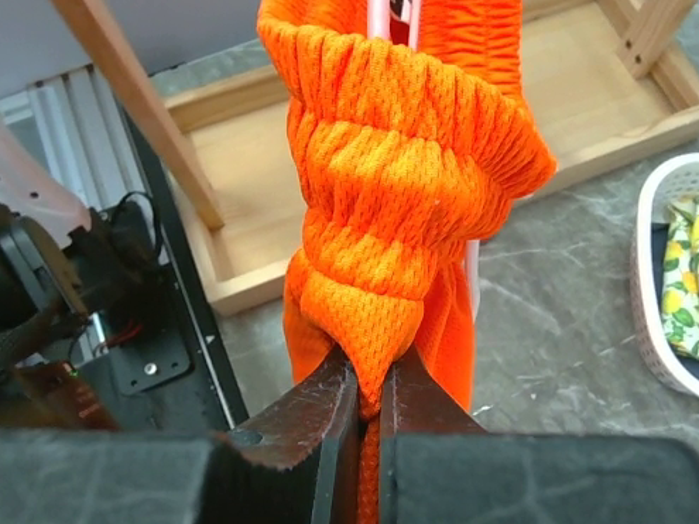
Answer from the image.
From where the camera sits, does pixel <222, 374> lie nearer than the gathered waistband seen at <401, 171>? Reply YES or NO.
NO
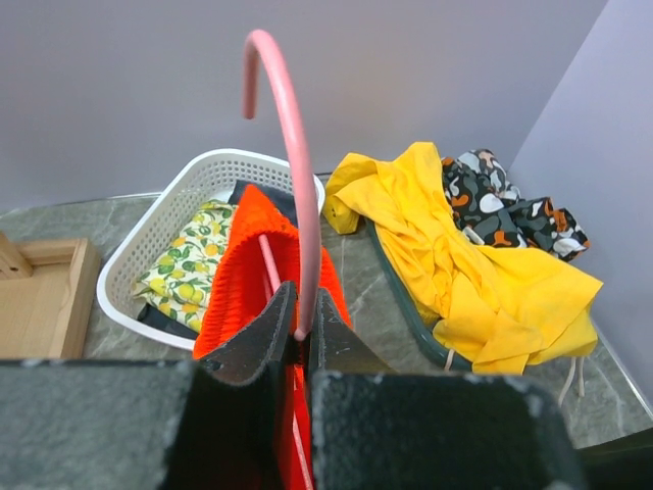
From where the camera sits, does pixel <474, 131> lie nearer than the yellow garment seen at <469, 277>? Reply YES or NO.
NO
